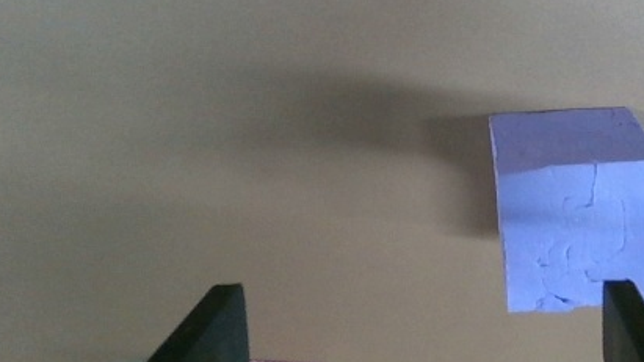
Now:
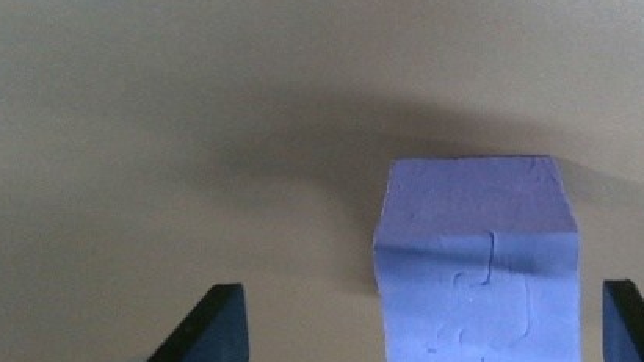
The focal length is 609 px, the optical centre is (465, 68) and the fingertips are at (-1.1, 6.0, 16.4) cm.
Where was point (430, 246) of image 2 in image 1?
[543, 175]
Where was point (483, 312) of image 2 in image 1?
[587, 230]
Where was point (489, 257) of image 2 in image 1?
[592, 182]
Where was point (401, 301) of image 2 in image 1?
[519, 223]
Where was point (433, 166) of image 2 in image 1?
[527, 118]
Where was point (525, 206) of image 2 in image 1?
[616, 142]
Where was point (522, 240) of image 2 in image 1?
[620, 167]
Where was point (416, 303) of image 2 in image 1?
[531, 224]
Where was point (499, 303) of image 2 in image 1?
[600, 222]
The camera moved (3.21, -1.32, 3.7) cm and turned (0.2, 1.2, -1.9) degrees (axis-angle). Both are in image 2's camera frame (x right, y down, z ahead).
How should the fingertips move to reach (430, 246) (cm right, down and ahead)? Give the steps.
Match in image 1: (543, 175)
Lens distortion: small
Without the rotation = (543, 175) rotated by (-0.2, -1.2, 1.9) degrees = (527, 179)
Shift in x = 527 - 430 = 97 px
Pixels from centre = 527 - 465 = 62 px
Depth = (focal length * move right - pixels from centre * move ahead) / shift = (609 * 3.21 - 62 * 3.7) / 97 = (1954.89 - 229.4) / 97 = 1725.49 / 97 = 17.8 cm
Right of the camera = (x - centre x) * depth / focal length = (430 - 465) * 17.8 / 609 = -1.0 cm
Down from the camera = (y - centre y) * depth / focal length = (246 - 68) * 17.8 / 609 = 5.2 cm
Offset = (right, down, depth) - fingertips = (-1.0, 5.2, 17.8) - (-1.1, 6.0, 16.4) = (0.1, -0.8, 1.4) cm
Would the fingertips close on that exact spot? maybe
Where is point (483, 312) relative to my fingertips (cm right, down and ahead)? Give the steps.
Match in image 1: (587, 230)
Lens distortion: small
Without the rotation = (587, 230) rotated by (-0.2, -1.2, 1.9) degrees = (568, 235)
Shift in x = 568 - 483 = 85 px
Pixels from centre = 568 - 465 = 103 px
Depth = (focal length * move right - pixels from centre * move ahead) / shift = (609 * 3.21 - 103 * 3.7) / 85 = (1954.89 - 381.1) / 85 = 1573.79 / 85 = 18.5 cm
Right of the camera = (x - centre x) * depth / focal length = (483 - 465) * 18.5 / 609 = 0.5 cm
Down from the camera = (y - centre y) * depth / focal length = (312 - 68) * 18.5 / 609 = 7.4 cm
Offset = (right, down, depth) - fingertips = (0.5, 7.4, 18.5) - (-1.1, 6.0, 16.4) = (1.6, 1.4, 2.1) cm
Would the fingertips close on that exact spot? no
